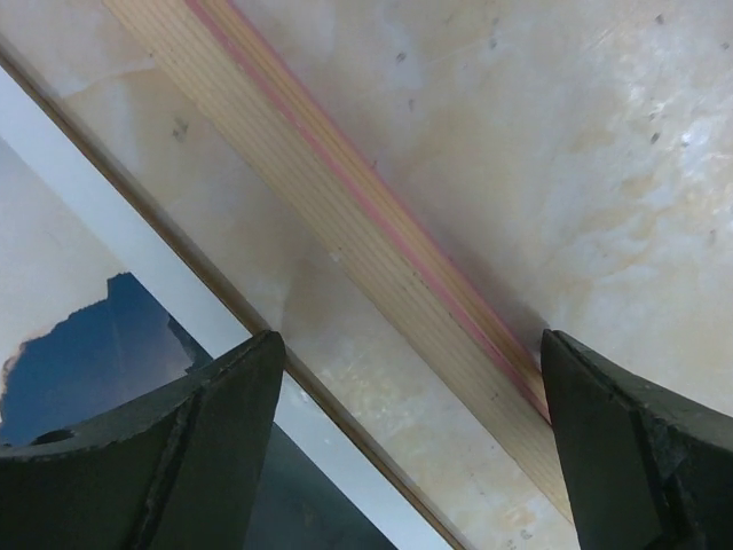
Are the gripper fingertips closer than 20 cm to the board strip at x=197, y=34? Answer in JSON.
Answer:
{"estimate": true}
